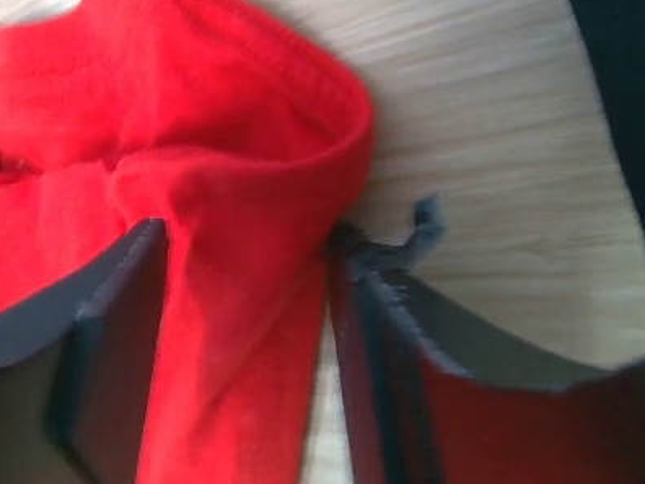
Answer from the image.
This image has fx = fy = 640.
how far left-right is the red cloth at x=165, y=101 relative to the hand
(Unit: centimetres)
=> The left-right offset of the red cloth at x=165, y=101 with respect to the end effector is 2.0 centimetres to the left.
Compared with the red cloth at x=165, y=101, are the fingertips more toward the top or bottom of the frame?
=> The fingertips are nearer the bottom of the frame than the red cloth at x=165, y=101.
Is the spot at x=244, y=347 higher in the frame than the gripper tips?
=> No.
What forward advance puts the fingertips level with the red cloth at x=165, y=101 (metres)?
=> Counting only the direction the gripper points, the red cloth at x=165, y=101 is ahead of the jaw tips by 0.029 metres.
